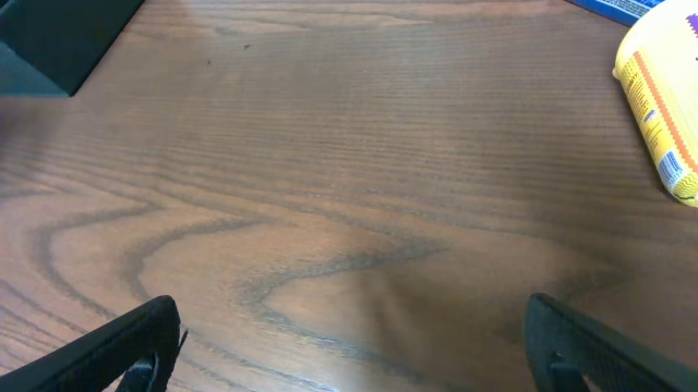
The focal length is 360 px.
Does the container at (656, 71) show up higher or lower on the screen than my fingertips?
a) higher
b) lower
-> a)
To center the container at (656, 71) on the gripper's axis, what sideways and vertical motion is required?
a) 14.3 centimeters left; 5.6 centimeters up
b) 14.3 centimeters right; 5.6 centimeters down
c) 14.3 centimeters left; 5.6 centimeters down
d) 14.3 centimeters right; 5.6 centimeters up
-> d)
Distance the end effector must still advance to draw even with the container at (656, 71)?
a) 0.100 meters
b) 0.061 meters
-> a)
